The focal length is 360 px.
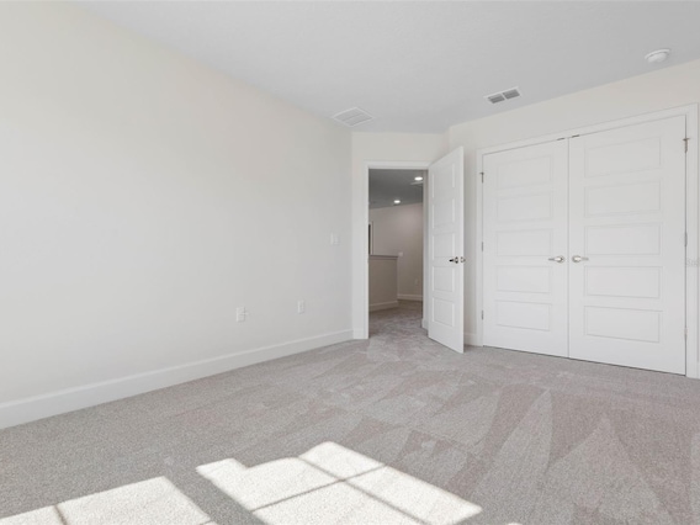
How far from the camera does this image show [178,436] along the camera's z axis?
5.88 feet

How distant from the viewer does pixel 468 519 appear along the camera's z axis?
1242mm

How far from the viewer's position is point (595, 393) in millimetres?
2549

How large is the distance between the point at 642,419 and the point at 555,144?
2566mm

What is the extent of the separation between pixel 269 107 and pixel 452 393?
297 centimetres

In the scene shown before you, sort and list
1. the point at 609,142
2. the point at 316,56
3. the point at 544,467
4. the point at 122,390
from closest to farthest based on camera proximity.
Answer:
the point at 544,467 → the point at 122,390 → the point at 316,56 → the point at 609,142

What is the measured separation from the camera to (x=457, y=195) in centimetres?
380

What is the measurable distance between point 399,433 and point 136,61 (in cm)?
295

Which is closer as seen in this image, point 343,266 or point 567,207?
point 567,207

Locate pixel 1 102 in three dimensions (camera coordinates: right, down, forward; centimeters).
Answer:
(-192, -88, 187)

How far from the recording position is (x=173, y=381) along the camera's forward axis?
2.60 metres

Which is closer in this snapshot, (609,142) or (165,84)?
(165,84)

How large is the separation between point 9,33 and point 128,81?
614mm

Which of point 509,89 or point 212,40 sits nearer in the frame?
point 212,40

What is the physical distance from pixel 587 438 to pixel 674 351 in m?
1.89

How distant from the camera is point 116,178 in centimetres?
232

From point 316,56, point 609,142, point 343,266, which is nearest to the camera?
point 316,56

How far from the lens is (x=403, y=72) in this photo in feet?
9.95

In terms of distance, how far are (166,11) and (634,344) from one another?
4436 millimetres

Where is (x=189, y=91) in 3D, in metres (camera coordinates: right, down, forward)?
(-1.27, -1.34, 2.73)

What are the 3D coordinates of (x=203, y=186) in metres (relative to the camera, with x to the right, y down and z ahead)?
(-1.19, -0.61, 2.83)

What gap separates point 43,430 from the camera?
1.84 metres

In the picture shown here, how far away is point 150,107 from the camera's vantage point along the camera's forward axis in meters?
2.50
